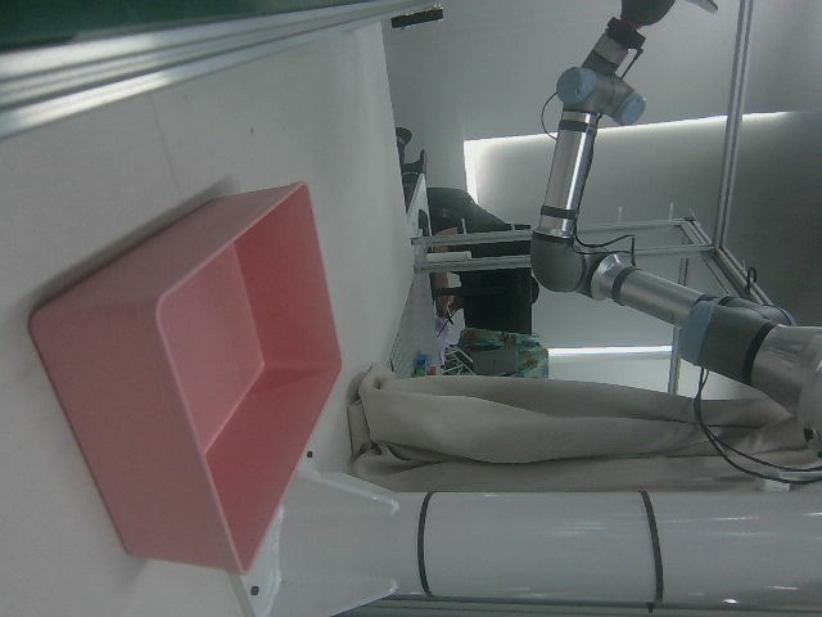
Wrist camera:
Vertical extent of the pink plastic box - 10.0 cm.
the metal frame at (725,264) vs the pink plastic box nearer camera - The pink plastic box.
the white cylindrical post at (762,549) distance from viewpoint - 63.1 cm.
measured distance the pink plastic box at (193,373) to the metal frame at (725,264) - 149.4 cm.
